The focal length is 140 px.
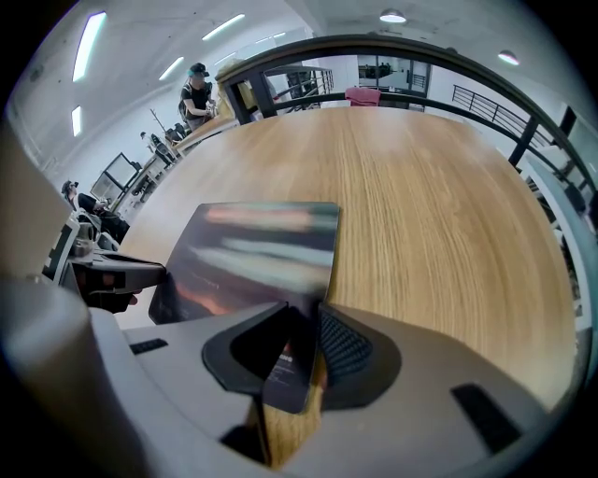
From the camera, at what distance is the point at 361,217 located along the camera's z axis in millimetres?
142

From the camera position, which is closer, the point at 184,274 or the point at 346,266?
the point at 346,266

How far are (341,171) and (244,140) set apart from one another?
1.103ft

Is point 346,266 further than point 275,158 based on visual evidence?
No

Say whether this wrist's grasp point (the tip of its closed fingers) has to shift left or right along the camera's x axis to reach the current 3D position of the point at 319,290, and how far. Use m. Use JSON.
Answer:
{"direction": "right", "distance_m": 0.021}

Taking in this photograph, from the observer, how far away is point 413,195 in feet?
0.469

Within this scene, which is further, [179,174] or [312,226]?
[179,174]

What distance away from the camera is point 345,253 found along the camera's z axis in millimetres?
126

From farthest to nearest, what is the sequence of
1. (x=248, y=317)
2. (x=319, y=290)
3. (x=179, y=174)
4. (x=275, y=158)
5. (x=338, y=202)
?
(x=179, y=174)
(x=275, y=158)
(x=338, y=202)
(x=319, y=290)
(x=248, y=317)

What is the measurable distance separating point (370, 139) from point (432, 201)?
0.561 ft

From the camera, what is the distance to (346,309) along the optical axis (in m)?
0.096

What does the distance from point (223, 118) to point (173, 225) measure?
123.5cm

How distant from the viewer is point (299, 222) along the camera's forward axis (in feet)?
0.501

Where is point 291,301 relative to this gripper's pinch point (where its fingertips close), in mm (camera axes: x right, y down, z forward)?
(-2, 4, 6)

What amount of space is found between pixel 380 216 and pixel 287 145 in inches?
9.51

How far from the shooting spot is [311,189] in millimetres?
179

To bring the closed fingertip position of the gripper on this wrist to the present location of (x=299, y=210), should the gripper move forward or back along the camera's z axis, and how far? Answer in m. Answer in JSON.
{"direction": "forward", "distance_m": 0.056}

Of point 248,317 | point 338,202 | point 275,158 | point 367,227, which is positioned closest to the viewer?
point 248,317

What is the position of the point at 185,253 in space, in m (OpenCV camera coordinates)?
(-0.167, 0.027, 0.165)

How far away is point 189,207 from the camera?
22.8 cm

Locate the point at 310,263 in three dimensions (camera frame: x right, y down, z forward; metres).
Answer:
(0.007, 0.027, 0.126)

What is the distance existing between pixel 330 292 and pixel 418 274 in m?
0.081

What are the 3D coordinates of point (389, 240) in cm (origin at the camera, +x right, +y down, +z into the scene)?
(8.4, 0.6, 12.3)

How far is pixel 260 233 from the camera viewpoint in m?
0.155

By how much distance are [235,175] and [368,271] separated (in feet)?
0.892

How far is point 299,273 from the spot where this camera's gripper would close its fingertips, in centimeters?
2.5

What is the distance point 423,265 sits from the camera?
103 millimetres
